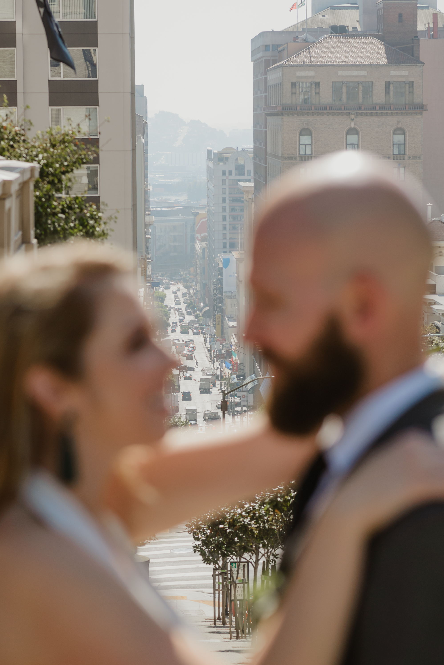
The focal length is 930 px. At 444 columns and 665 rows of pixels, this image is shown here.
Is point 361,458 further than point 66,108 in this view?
No

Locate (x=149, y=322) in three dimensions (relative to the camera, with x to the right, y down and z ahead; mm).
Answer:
(-166, -23, 2149)

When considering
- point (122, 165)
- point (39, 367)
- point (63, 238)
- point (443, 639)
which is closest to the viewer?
point (443, 639)

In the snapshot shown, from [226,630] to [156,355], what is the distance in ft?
96.6

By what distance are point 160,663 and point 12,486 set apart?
47 centimetres

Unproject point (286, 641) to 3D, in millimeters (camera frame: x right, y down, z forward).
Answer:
(117, 562, 1677)

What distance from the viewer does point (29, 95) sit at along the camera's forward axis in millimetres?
55512

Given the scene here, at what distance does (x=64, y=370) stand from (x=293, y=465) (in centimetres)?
99

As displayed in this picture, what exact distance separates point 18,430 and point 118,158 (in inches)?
2157

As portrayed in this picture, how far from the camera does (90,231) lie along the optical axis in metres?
19.8

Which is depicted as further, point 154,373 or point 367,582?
point 154,373

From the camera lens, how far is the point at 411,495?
1.56 m

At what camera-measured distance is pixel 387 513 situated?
5.20ft

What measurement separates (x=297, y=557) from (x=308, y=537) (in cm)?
6

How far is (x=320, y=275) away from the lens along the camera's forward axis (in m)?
1.65

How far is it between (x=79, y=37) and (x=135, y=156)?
9.24 meters

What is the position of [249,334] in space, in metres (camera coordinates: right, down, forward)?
(0.05, 0.00, 1.80)

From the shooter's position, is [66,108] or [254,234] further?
[66,108]

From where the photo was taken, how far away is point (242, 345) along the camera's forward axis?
209 centimetres

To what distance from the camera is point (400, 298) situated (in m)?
1.68

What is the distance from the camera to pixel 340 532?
162cm

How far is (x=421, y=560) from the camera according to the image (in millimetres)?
1500

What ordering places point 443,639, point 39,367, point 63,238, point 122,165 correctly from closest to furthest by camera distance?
point 443,639 → point 39,367 → point 63,238 → point 122,165
